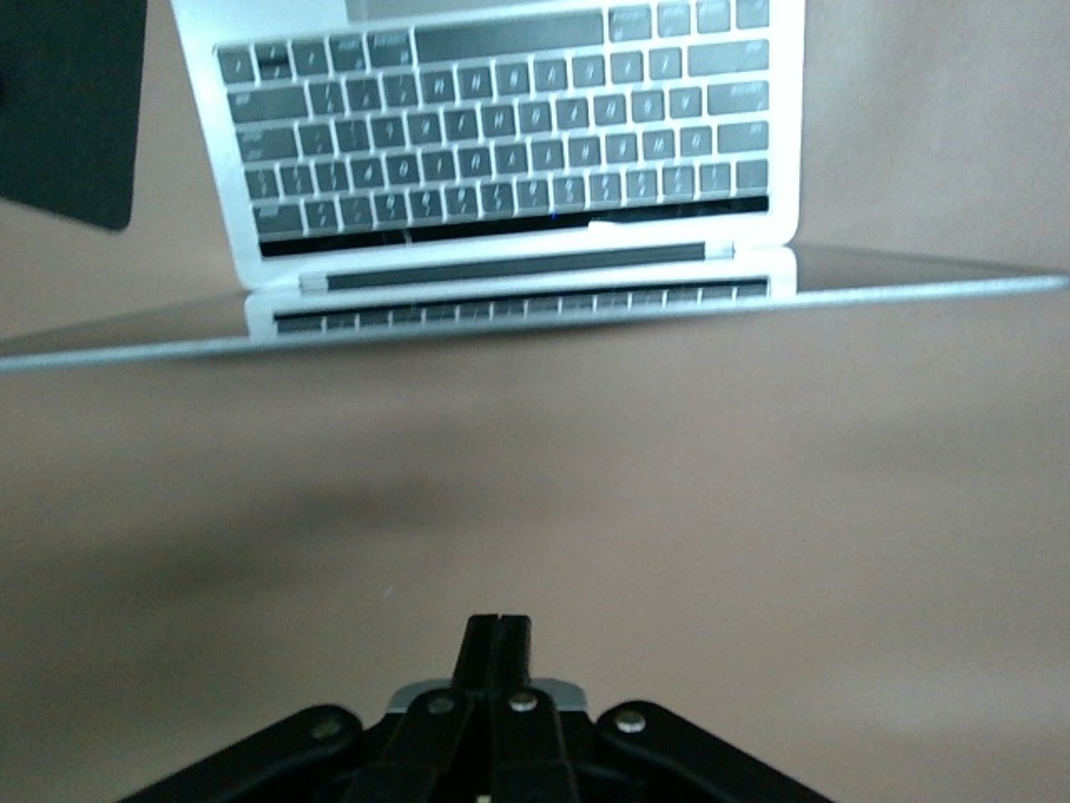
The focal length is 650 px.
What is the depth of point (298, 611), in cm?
43.1
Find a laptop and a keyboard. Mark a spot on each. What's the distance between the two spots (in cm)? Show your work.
Laptop: at (432, 163), depth: about 33.3 cm
Keyboard: at (607, 109), depth: about 32.2 cm
Offset across the image: about 9.2 cm
Depth offset = 33.3 - 32.2 = 1.1 cm
Total distance = sqrt(offset across the image^2 + depth offset^2) = sqrt(9.2^2 + 1.1^2) = 9.3 cm
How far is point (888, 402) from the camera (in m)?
0.38
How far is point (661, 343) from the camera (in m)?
0.37
